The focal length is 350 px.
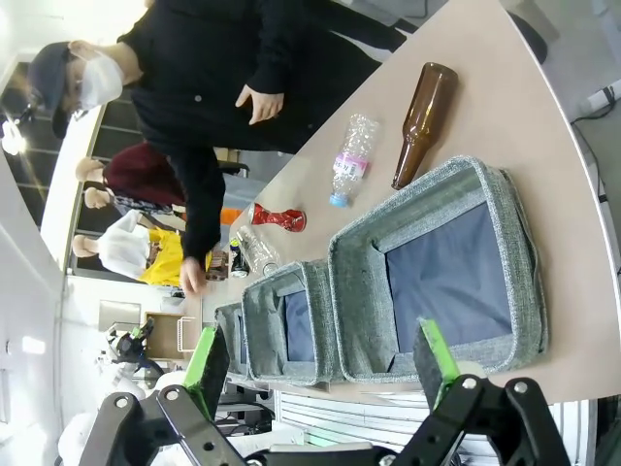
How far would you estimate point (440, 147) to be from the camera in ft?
1.58

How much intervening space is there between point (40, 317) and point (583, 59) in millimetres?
5652

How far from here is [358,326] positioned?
0.53m

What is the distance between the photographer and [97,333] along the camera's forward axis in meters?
4.89

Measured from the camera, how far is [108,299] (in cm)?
526.1

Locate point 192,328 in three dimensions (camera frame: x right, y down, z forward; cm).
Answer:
(-86.0, 63.5, 239.6)

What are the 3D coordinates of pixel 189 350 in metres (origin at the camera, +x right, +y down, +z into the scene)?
(-0.891, 0.806, 2.388)

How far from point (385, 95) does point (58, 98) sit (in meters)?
0.69

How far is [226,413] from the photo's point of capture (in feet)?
7.96

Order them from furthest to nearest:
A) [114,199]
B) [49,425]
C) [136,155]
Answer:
[49,425], [114,199], [136,155]

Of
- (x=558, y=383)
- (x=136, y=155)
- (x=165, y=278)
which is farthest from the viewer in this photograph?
(x=165, y=278)

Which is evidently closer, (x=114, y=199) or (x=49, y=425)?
(x=114, y=199)

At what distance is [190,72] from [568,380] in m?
0.88

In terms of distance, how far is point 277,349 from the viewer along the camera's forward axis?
82.3cm

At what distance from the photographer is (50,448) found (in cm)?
313.3

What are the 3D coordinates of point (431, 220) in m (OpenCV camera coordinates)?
(0.168, -0.028, 0.470)

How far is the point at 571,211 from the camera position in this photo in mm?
303

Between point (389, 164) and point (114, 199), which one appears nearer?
point (389, 164)

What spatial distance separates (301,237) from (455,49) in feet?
1.75

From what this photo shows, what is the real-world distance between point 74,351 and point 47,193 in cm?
261.4

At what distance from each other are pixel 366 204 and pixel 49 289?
535.0 cm

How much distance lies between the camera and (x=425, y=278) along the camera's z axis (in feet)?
1.57

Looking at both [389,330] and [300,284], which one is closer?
[389,330]
